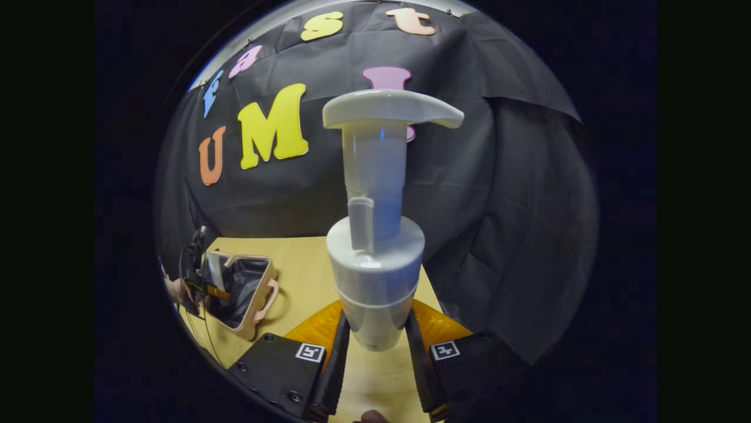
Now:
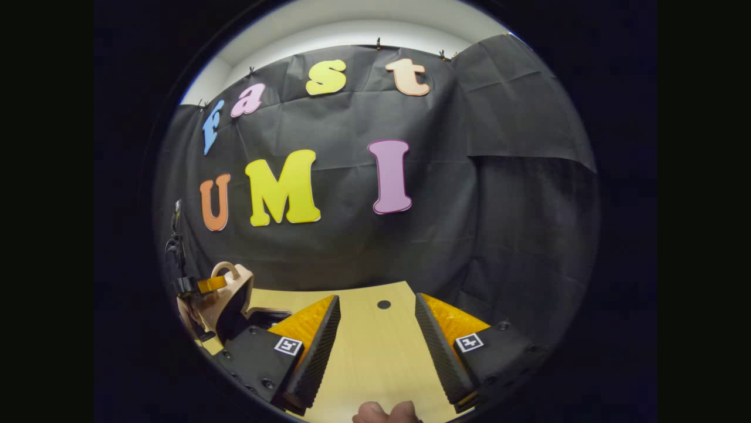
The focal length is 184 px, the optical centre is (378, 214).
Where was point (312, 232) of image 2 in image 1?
[299, 167]
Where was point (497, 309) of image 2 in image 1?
[506, 283]
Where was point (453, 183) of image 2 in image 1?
[466, 120]
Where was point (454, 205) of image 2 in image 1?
[466, 145]
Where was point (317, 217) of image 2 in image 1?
[304, 150]
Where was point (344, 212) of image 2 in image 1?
[333, 142]
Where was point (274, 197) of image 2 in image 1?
[262, 135]
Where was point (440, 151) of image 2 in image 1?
[449, 86]
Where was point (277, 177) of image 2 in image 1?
[266, 115]
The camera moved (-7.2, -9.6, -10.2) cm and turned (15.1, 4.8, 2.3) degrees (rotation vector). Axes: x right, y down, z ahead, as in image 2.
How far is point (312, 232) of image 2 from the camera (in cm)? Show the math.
Match in image 1: (299, 167)
Lens distortion: too large to triangulate
Estimated depth ≈ 70.6 cm
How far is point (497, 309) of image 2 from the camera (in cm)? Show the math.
Match in image 1: (506, 283)
Lens distortion: too large to triangulate
Estimated depth ≈ 70.2 cm
